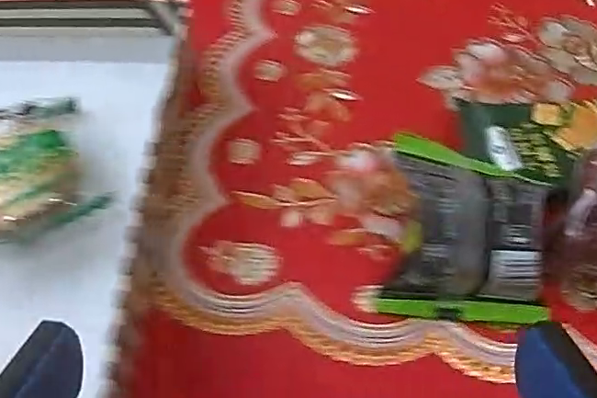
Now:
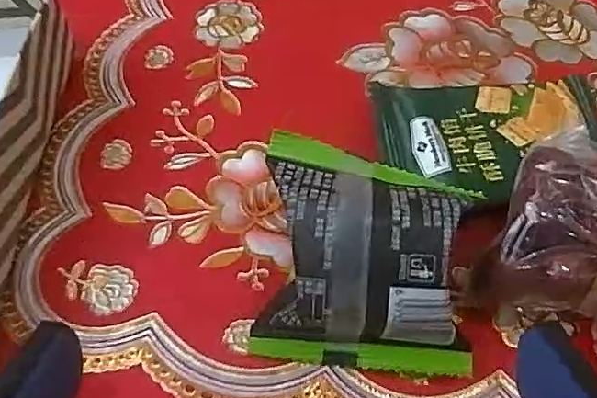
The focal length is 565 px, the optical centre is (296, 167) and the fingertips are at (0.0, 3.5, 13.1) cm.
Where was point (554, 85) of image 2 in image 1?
[590, 103]
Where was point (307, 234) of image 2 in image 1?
[435, 210]
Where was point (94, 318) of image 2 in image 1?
[240, 288]
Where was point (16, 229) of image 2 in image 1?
[157, 214]
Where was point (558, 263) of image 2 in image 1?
out of view
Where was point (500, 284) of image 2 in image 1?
[565, 254]
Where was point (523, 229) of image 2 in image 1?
[585, 208]
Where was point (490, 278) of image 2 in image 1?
[558, 249]
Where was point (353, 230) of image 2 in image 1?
[471, 207]
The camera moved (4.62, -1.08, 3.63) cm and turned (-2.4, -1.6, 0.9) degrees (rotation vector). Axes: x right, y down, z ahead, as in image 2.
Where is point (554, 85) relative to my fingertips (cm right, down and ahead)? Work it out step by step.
Match in image 1: (590, 103)
Lens distortion: too large to triangulate
Estimated depth ≈ 19.5 cm
Right of the camera ≈ 9.7 cm
Down from the camera ≈ -3.1 cm
From the fingertips = (right, down, depth) - fingertips = (9.7, -3.1, 19.5) - (0.0, 3.5, 13.1) = (9.7, -6.6, 6.4) cm
Between the fingers? no
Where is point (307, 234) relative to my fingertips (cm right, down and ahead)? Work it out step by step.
Match in image 1: (435, 210)
Lens distortion: small
Corrected for the turn = (435, 210) rotated by (2.4, 1.6, -0.9) degrees = (452, 184)
Shift in x = 452 - 307 = 145 px
Pixels from centre = 452 - 296 = 156 px
Depth = (focal length * move right - pixels from centre * move ahead) / shift = (565 * 4.62 - 156 * 3.63) / 145 = (2610.3 - 566.28) / 145 = 2044.02 / 145 = 14.1 cm
Right of the camera = (x - centre x) * depth / focal length = (307 - 296) * 14.1 / 565 = 0.3 cm
Down from the camera = (y - centre y) * depth / focal length = (234 - 167) * 14.1 / 565 = 1.7 cm
From the fingertips = (right, down, depth) - fingertips = (0.3, 1.7, 14.1) - (0.0, 3.5, 13.1) = (0.3, -1.8, 1.0) cm
Between the fingers? maybe
